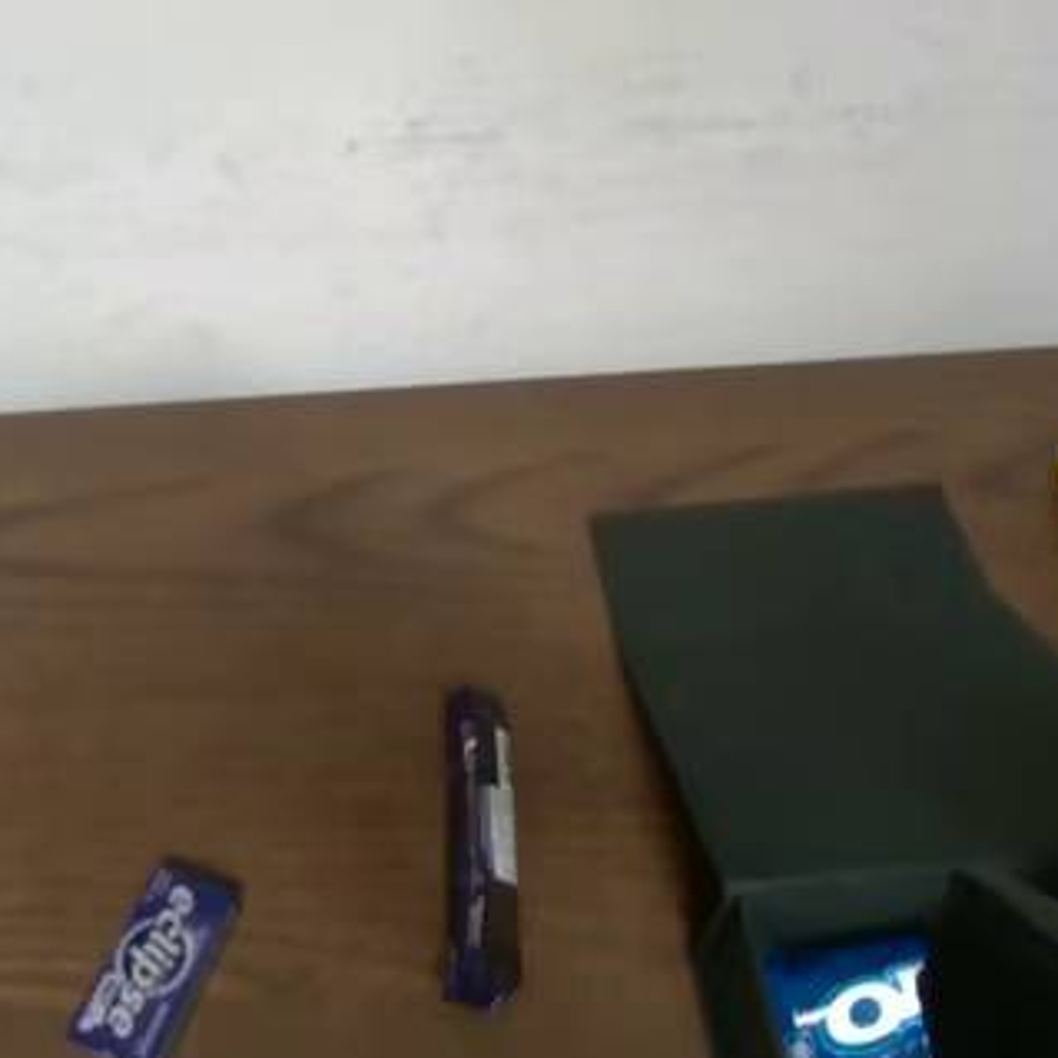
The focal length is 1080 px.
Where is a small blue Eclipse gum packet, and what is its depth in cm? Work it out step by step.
Location: (150, 983)
Opposite edges: (118, 947), (201, 988)
Apparent span = √((201 − 118)² + (988 − 947)²) = 93 px
Physical span ≈ 3.8 cm
Distance from the camera = focal length × physical span / apparent span = 1080 × 3.8 / 93 = 44.1 cm
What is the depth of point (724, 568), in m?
0.572
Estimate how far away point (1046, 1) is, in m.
0.543
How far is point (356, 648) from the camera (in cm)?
55.0
